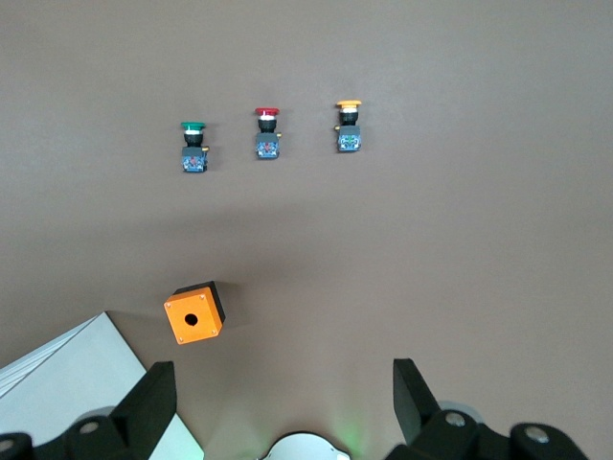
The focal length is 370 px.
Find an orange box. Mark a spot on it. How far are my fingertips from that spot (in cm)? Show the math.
Where the fingertips would meet: pixel (284, 366), depth ~ 16.4 cm
Orange box: pixel (196, 316), depth ~ 60.9 cm
Forward = object depth - fingertip depth = 60.9 - 16.4 = 44.5 cm
Right of the fingertips ~ -17.4 cm
Down from the fingertips ~ 8.1 cm
Straight-line distance = sqrt(forward**2 + right**2 + down**2) = sqrt(44.5**2 + (-17.4)**2 + 8.1**2) = 48.5 cm
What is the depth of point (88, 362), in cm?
57.3
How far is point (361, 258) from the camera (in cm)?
65.4
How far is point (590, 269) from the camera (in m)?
0.661
